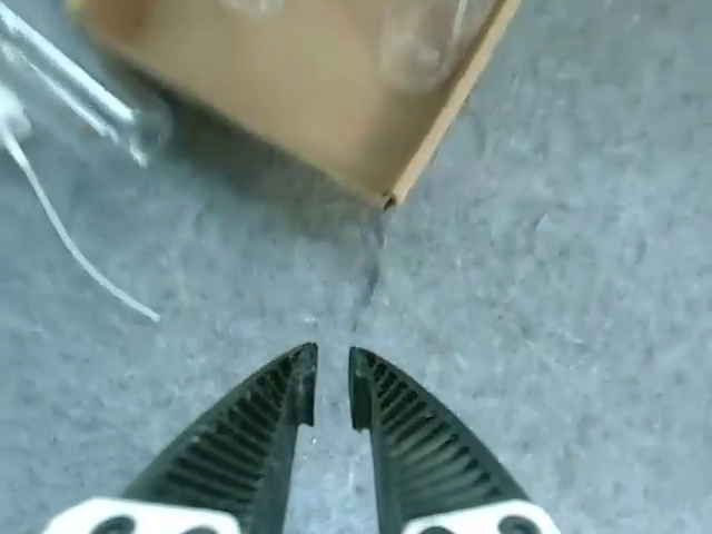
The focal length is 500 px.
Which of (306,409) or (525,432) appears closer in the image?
(306,409)

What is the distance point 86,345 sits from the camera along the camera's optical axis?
22.9cm

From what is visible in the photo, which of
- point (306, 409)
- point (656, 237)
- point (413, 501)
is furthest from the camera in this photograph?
point (656, 237)

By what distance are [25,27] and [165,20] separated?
66mm

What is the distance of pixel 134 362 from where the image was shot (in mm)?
230

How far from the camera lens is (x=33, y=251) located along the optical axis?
0.753ft

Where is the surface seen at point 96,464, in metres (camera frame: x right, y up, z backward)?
(-0.123, -0.089, -0.227)

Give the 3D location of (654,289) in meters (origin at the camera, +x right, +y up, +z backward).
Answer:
(0.139, -0.011, -0.246)

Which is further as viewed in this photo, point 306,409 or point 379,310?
point 379,310

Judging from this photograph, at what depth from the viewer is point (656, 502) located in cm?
24.2

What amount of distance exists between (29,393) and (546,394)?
0.782 ft

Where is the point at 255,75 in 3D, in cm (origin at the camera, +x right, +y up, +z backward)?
(-5.4, 9.1, -23.8)

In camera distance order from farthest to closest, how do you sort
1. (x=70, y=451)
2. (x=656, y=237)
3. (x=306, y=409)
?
(x=656, y=237), (x=70, y=451), (x=306, y=409)

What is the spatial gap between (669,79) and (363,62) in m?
0.15

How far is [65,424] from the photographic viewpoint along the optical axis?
227 millimetres

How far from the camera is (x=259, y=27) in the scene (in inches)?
9.43

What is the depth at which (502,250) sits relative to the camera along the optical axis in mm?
242

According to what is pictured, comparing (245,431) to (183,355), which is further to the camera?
(183,355)

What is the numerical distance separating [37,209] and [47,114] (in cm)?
4.5

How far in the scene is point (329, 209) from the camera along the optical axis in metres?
0.24

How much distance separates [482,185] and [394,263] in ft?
0.19

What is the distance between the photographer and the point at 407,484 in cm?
8.4

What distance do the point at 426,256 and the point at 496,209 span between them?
0.04 m
